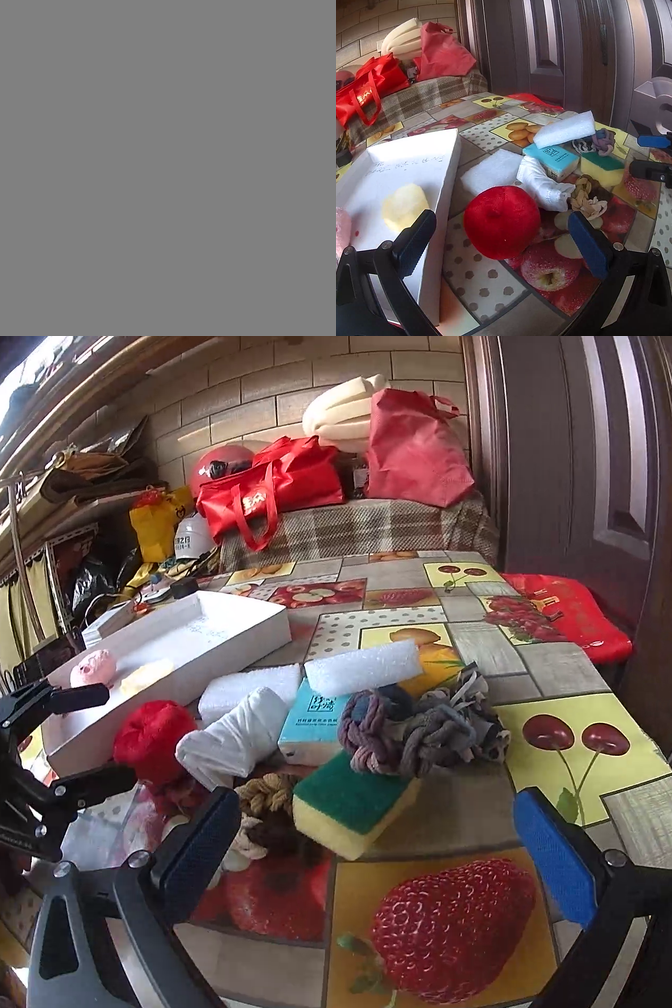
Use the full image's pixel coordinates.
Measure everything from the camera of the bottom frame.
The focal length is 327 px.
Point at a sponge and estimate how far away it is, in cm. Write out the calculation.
Pixel: (352, 804)
Edge pixels: (308, 776), (390, 824)
Apparent span = √((390 − 308)² + (824 − 776)²) = 95 px
Actual span ≈ 4.5 cm
Depth = focal length × actual span ÷ apparent span = 327 × 4.5 ÷ 95 = 15.5 cm
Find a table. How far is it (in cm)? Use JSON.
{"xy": [565, 664], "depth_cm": 27.4}
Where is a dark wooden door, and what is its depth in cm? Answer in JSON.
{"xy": [592, 469], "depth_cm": 48.3}
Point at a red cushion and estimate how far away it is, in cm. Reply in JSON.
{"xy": [565, 617], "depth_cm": 59.4}
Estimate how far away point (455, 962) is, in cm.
10.5
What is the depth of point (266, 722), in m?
0.211
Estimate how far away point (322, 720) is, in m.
0.207
